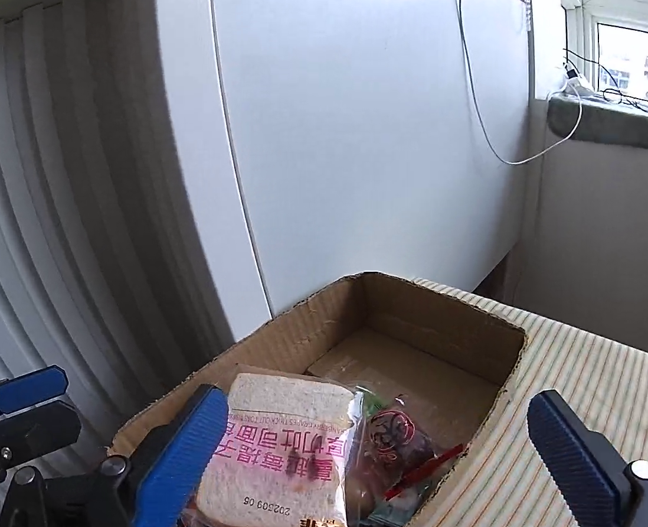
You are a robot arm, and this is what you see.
<question>From where this photo was taken, how far away is point 491,209?</question>
<answer>21.9 in</answer>
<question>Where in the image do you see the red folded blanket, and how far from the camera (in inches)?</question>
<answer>There isn't a red folded blanket in this view.</answer>
<question>Find the depth of the bread bag.</question>
<answer>6.7 in</answer>
<question>Where in the image do you see a cardboard box, and how far from the camera (in inches)?</question>
<answer>444,321, 10.8 in</answer>
<question>Relative to the camera, is point 562,316 nearer than point 583,358?</question>
<answer>no</answer>
